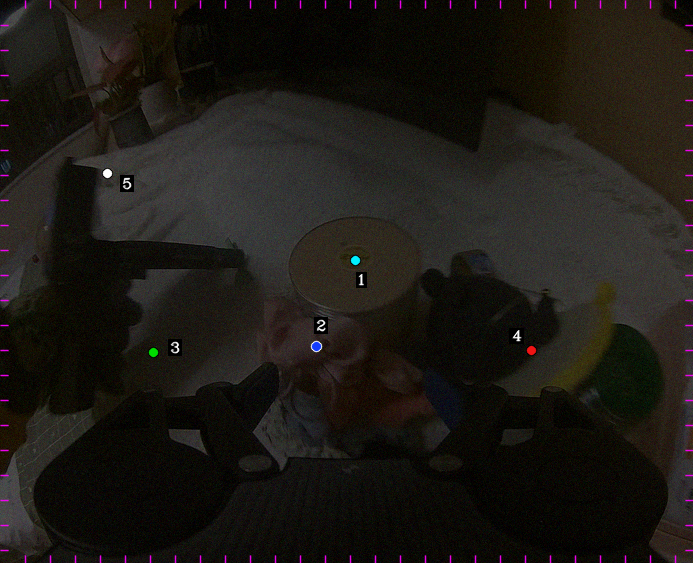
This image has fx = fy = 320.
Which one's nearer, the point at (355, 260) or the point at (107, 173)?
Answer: the point at (355, 260)
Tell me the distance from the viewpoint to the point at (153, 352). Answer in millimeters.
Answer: approximately 253 millimetres
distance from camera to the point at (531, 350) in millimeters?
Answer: approximately 173 millimetres
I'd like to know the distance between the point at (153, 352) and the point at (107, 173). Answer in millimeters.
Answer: approximately 531 millimetres
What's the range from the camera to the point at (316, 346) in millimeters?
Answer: approximately 157 millimetres
